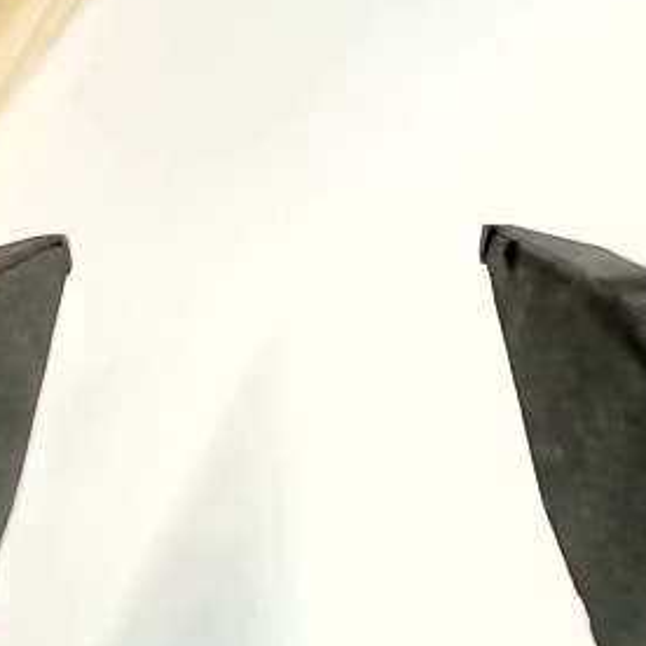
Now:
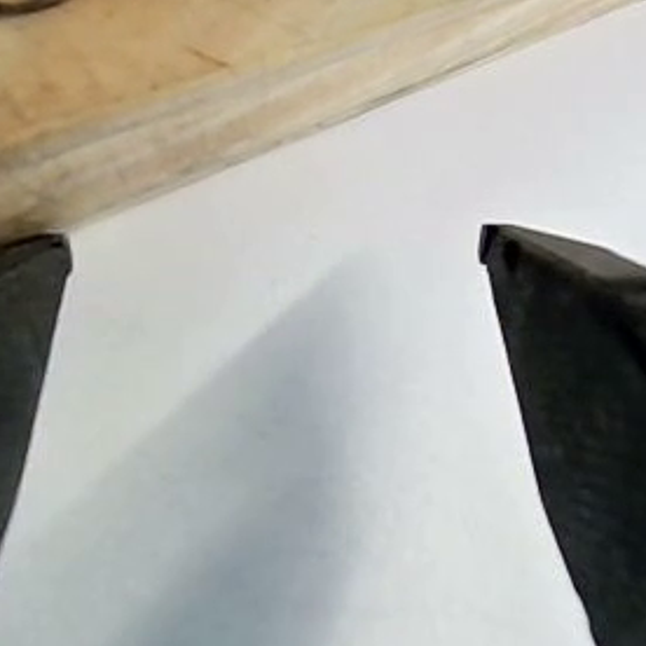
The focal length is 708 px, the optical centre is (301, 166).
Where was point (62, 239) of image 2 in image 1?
on the gripper
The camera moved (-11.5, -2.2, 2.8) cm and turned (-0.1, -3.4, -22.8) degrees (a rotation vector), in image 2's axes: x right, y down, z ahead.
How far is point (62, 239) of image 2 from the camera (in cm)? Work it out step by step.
Match in image 1: it moves with the camera, so can't triangulate
Depth by eye ≈ 9.7 cm
